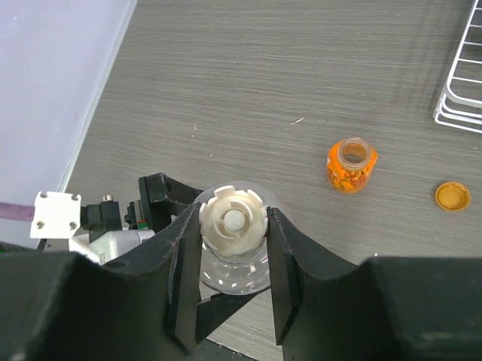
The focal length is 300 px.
Compared with the cap at [453, 195], is the orange bottle further right or left in the photo?
(1) left
(2) right
(1)
Is the width of the orange bottle larger than 8 centimetres?
(1) Yes
(2) No
(2)
